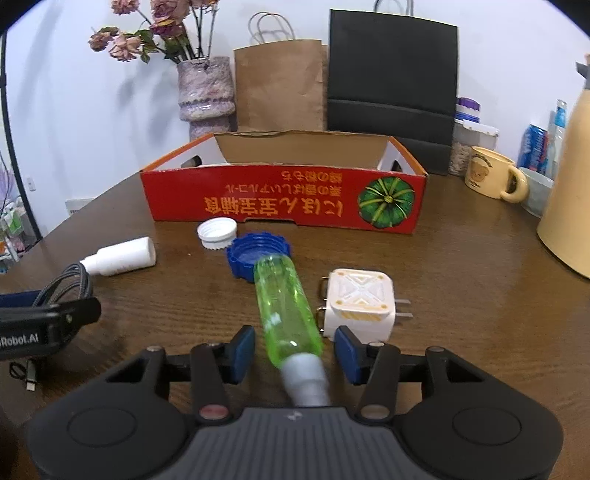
From the viewpoint of this photo, the yellow mug at (492,177) is 375 millimeters away.
Along the camera's viewing axis, the green bottle at (286,310) is 140 millimeters out.
The real-world distance between the white plug adapter at (360,303) and the yellow mug at (492,177) is approximately 418 millimeters.
Of the two, the white plug adapter at (360,303) and the blue cap at (245,257), the farther is the blue cap.
The distance between the lens and the surface at (83,350) is 159 millimeters.
Comparing how far the red cardboard box at (284,199) and the surface at (313,153) are from the camera, the nearer is the red cardboard box at (284,199).
Of the white cap at (217,232) and the surface at (367,356), the more remote from the camera is the white cap at (217,232).
